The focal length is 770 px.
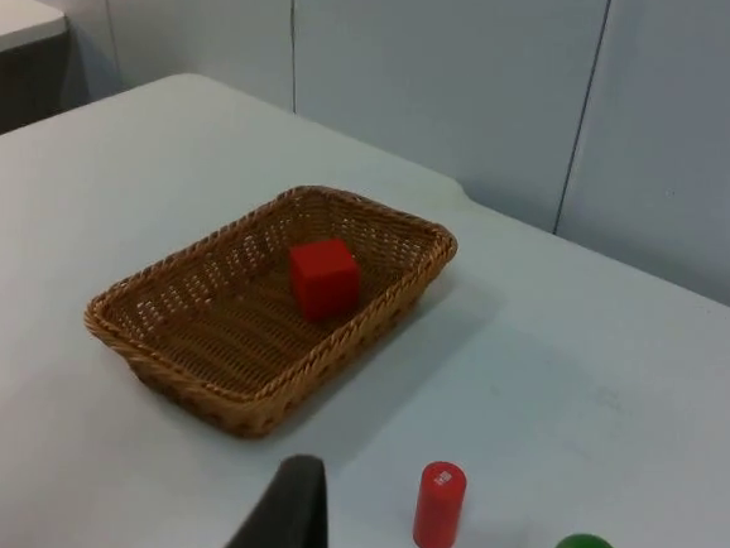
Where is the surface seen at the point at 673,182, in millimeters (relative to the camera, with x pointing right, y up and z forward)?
(302, 89, 764)

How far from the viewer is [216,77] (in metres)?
1.127

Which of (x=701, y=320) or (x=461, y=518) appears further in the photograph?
(x=701, y=320)

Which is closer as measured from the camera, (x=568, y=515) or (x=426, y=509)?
(x=426, y=509)

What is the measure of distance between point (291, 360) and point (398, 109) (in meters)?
0.423

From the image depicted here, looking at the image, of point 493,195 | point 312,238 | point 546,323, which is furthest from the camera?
point 493,195

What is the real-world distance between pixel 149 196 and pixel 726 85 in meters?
0.587

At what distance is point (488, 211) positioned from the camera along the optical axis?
86.1cm

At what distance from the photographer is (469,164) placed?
2.980 feet

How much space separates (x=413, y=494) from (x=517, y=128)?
0.458m

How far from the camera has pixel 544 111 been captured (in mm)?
818

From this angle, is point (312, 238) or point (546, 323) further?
point (312, 238)

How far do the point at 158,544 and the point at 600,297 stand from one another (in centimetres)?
46.0

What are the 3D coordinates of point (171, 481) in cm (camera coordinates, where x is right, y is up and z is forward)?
(-13.7, -14.8, 54.3)

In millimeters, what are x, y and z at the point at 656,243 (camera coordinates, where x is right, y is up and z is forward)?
(300, 32, 804)

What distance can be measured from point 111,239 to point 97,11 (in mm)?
611

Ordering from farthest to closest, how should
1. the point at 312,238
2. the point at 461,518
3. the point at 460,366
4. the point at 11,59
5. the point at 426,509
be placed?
the point at 11,59 → the point at 312,238 → the point at 460,366 → the point at 461,518 → the point at 426,509

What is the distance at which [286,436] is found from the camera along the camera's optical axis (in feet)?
1.905

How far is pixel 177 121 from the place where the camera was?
3.316 feet

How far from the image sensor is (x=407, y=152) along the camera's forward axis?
3.145ft

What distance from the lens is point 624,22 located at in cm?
72.8

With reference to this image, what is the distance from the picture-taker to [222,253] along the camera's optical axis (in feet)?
2.275

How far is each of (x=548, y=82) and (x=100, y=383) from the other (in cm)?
52.4
